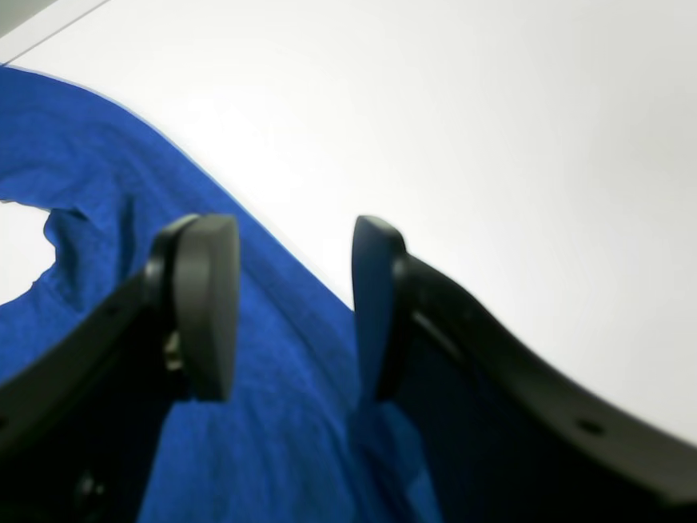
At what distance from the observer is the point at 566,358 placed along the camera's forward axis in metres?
0.19

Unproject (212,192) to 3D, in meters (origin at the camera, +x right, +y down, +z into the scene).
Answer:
(-0.091, -0.046, 0.287)

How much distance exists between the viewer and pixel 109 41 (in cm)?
41.1

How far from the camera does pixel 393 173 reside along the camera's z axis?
25.5 centimetres

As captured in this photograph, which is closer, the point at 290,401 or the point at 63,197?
the point at 290,401

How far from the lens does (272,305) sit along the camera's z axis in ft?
0.78

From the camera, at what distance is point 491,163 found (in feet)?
0.79

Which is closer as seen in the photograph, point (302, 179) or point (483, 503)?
point (483, 503)

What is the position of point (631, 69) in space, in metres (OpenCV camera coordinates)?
(0.145, -0.099, 0.239)

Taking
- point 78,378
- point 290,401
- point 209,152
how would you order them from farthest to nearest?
point 209,152
point 290,401
point 78,378

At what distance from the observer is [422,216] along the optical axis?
0.782ft

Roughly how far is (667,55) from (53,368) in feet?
0.97

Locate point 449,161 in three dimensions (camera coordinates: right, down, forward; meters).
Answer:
(0.055, -0.055, 0.248)

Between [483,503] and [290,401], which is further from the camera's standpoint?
[290,401]

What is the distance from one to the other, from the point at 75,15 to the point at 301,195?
40.1 cm

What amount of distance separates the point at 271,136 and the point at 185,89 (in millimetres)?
108

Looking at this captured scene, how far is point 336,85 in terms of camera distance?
29.7 centimetres

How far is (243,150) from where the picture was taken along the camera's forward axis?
0.979ft

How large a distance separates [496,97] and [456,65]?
3.6 cm

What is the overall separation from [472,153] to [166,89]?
0.839 feet

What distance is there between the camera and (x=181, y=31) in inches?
15.04

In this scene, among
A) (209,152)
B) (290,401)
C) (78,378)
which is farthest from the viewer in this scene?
(209,152)

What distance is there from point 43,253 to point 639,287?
37.7cm
